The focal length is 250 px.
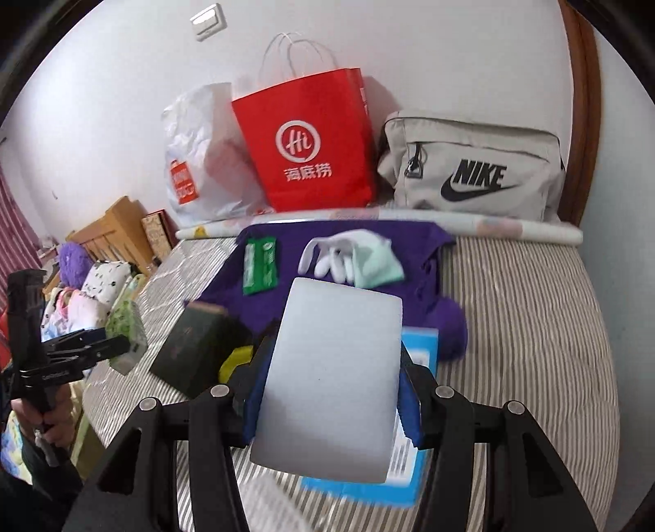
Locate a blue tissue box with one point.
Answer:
(404,492)

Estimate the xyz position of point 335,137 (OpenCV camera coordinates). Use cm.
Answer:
(0.5, -24.4, 38.5)

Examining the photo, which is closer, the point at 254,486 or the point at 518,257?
the point at 254,486

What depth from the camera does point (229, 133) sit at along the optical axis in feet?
1.416

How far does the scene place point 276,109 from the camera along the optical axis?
36.5cm

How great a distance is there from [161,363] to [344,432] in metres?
0.276

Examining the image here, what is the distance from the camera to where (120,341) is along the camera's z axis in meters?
0.177

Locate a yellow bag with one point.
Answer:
(235, 360)

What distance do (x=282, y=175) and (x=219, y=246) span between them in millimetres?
206

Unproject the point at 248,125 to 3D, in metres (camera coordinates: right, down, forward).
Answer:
(-0.160, -0.292, 0.398)

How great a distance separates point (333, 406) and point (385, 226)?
1.108ft

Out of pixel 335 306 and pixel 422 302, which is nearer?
pixel 335 306

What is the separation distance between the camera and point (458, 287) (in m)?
0.313

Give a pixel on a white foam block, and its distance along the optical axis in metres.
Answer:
[331,380], 0.088 metres

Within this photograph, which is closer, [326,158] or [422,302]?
[422,302]

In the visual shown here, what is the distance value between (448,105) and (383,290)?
0.401 meters

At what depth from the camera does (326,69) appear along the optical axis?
14.91 inches

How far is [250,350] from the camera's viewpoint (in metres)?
0.280

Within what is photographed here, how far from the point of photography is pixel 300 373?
8.9cm

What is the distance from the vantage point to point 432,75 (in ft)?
1.115
